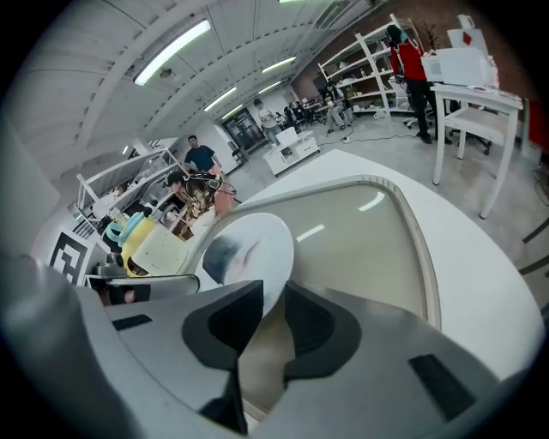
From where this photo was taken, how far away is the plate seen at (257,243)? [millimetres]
147 millimetres
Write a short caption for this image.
A gripper reaches towards a plate on a tray in a busy workroom.
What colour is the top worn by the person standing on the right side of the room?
It is red with some black.
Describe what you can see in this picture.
A gripper is held over a tray with a round white plate on a white table, in a large room with shelves, tables and several people in the background.
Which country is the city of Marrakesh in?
Marrakesh is in Morocco.
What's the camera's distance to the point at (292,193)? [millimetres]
212 millimetres
